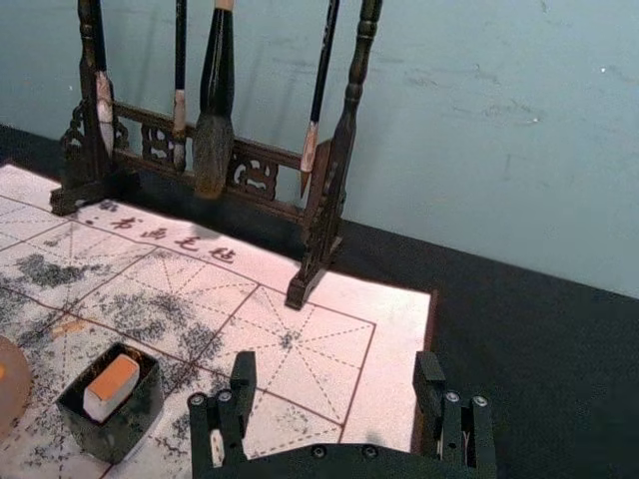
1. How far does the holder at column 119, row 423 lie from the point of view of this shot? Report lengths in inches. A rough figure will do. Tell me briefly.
The holder at column 119, row 423 lies at roughly 7in from the camera.
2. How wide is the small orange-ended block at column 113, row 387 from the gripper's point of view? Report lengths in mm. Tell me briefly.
Edge to edge, the small orange-ended block at column 113, row 387 spans 17mm.
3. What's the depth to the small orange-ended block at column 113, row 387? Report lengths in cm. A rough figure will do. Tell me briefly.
The small orange-ended block at column 113, row 387 lies at roughly 17cm from the camera.
